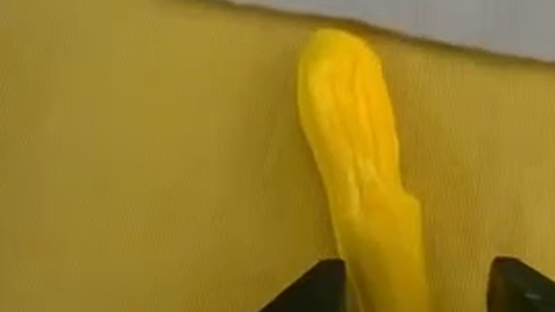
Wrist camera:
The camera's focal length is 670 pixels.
What's the range from the camera to pixel <87, 25> (centimeters)? Digits only.
Answer: 12.7
Give the depth of pixel <362, 133> relative to the camera. [centimeters] Digits only.
Answer: 11.0
how far away is pixel <40, 259> from the camera in this shot
[centimeters] Digits only.
Answer: 11.5
At what distance from the camera does pixel <58, 248> appear (centimeters)? Digits only.
Answer: 11.5
